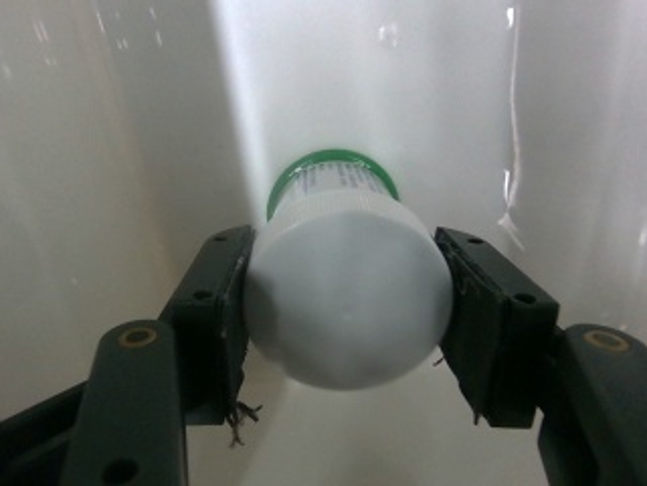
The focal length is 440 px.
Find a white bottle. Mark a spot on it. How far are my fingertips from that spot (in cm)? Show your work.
Where the fingertips would meet: pixel (333, 268), depth ≈ 11.2 cm
White bottle: pixel (348, 298), depth ≈ 8.3 cm
Forward = object depth − fingertip depth = 8.3 − 11.2 = -2.9 cm
Right of the fingertips ≈ 0.1 cm
Down from the fingertips ≈ 0.4 cm
Straight-line distance = √(forward² + right² + down²) = √((-2.9)² + 0.1² + 0.4²) = 2.9 cm
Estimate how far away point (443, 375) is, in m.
0.16
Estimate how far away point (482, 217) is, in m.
0.14
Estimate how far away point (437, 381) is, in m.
0.17
